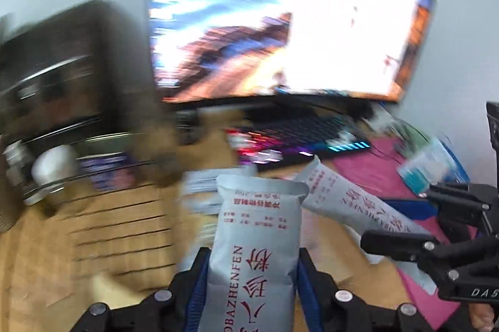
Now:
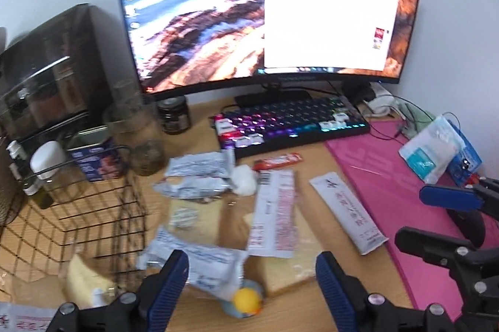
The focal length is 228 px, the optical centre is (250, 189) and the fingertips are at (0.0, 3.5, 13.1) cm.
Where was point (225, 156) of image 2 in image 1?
[245, 172]
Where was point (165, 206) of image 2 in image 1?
[190, 222]
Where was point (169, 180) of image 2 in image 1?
[198, 195]
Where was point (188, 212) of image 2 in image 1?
[215, 228]
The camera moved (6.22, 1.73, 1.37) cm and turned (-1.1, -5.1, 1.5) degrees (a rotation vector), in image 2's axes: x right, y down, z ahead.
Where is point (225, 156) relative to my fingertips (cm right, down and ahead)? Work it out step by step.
Match in image 1: (245, 172)
Lens distortion: small
Corrected for the turn = (245, 172) rotated by (1.1, 5.1, -1.5) degrees = (265, 167)
Shift in x = 265 - 225 = 40 px
Pixels from centre = 265 - 250 = 15 px
Depth = (focal length * move right - pixels from centre * move ahead) / shift = (228 * 6.22 - 15 * 1.37) / 40 = (1418.16 - 20.55) / 40 = 1397.61 / 40 = 34.9 cm
Right of the camera ~ -4.0 cm
Down from the camera ~ -5.2 cm
From the fingertips = (right, down, depth) - fingertips = (-4.0, -5.2, 34.9) - (0.0, 3.5, 13.1) = (-4.0, -8.7, 21.8) cm
Is that point where the fingertips would close? no
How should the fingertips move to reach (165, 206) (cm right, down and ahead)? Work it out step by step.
Match in image 1: (190, 222)
Lens distortion: small
Corrected for the turn = (190, 222) rotated by (1.1, 5.1, -1.5) degrees = (212, 218)
Shift in x = 212 - 165 = 47 px
Pixels from centre = 212 - 250 = -38 px
Depth = (focal length * move right - pixels from centre * move ahead) / shift = (228 * 6.22 - (-38) * 1.37) / 47 = (1418.16 - (-52.06)) / 47 = 1470.22 / 47 = 31.3 cm
Right of the camera ~ -12.3 cm
Down from the camera ~ 2.6 cm
From the fingertips = (right, down, depth) - fingertips = (-12.3, 2.6, 31.3) - (0.0, 3.5, 13.1) = (-12.3, -0.9, 18.2) cm
Is that point where the fingertips would close? no
